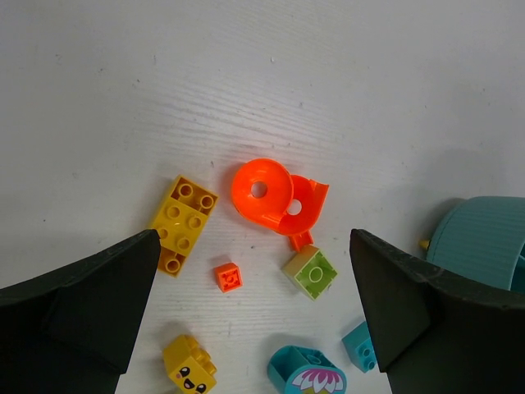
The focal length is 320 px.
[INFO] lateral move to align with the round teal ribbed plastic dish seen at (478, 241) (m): right 0.194
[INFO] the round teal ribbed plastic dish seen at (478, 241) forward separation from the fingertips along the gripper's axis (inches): 2.6
